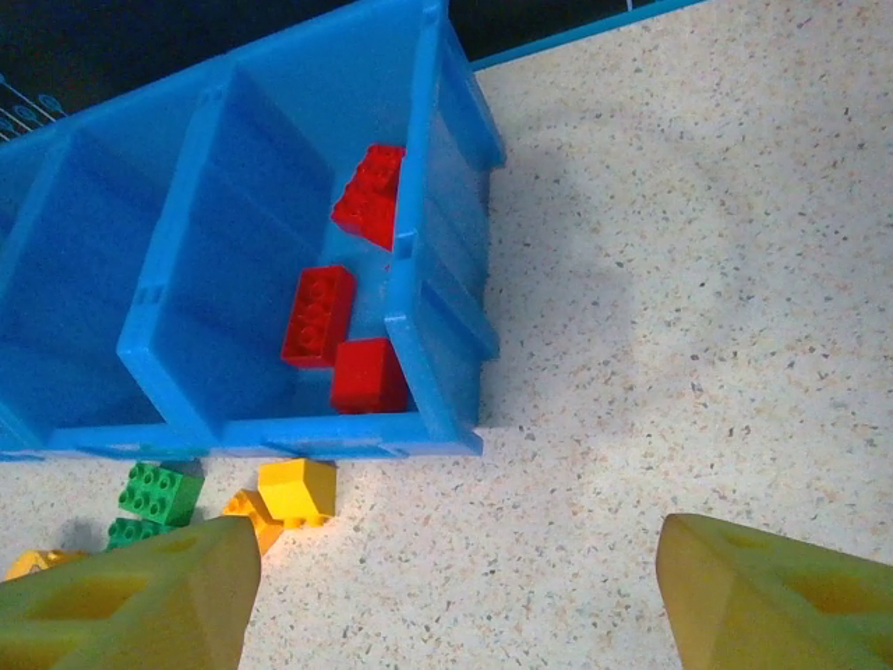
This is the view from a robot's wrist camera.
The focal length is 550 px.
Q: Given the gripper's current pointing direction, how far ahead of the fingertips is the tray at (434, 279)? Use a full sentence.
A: The approach-axis offset between the TCP and the tray at (434, 279) is 15.2 cm.
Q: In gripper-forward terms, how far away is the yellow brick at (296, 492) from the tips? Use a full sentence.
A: Ignoring sideways offset, the yellow brick at (296, 492) is ahead of the fingertips along the gripper's axis by 16.3 cm.
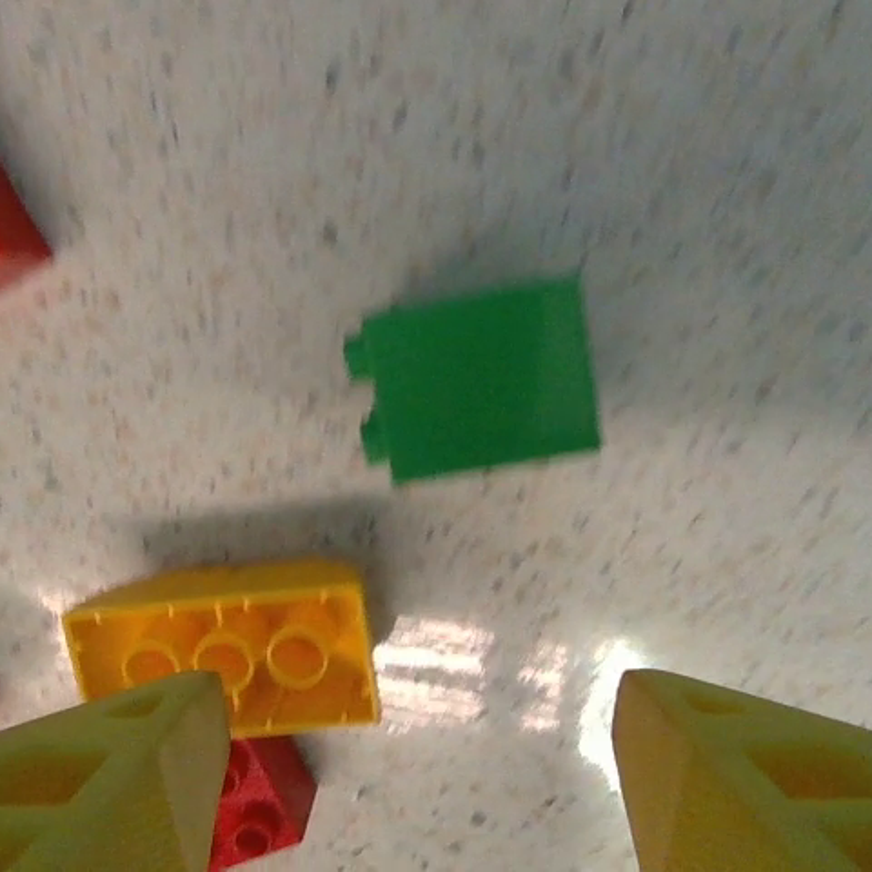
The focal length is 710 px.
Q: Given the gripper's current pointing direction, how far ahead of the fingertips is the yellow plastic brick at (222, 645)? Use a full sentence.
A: The approach-axis offset between the TCP and the yellow plastic brick at (222, 645) is 5.0 cm.
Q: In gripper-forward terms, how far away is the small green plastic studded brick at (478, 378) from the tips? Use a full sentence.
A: Ignoring sideways offset, the small green plastic studded brick at (478, 378) is ahead of the fingertips along the gripper's axis by 4.9 cm.
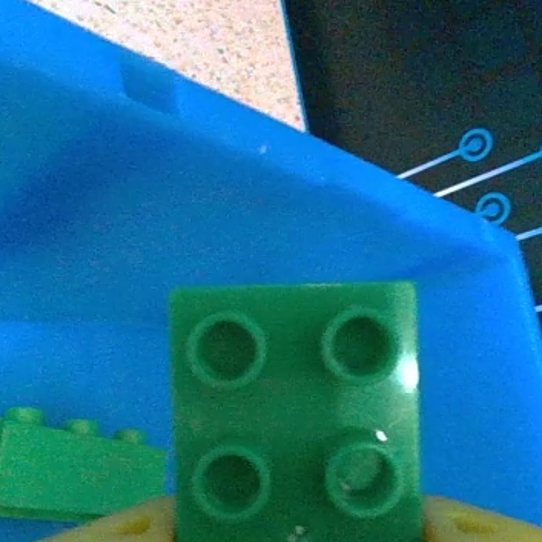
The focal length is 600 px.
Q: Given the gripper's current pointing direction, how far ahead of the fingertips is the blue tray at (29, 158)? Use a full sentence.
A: The approach-axis offset between the TCP and the blue tray at (29, 158) is 2.7 cm.
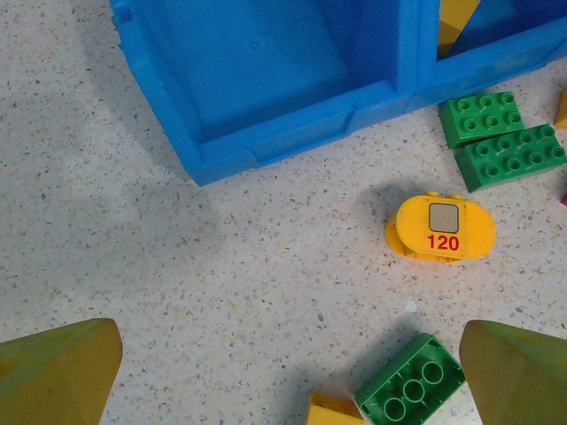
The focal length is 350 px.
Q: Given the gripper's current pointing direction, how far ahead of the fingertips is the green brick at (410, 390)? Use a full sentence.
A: The approach-axis offset between the TCP and the green brick at (410, 390) is 7.3 cm.
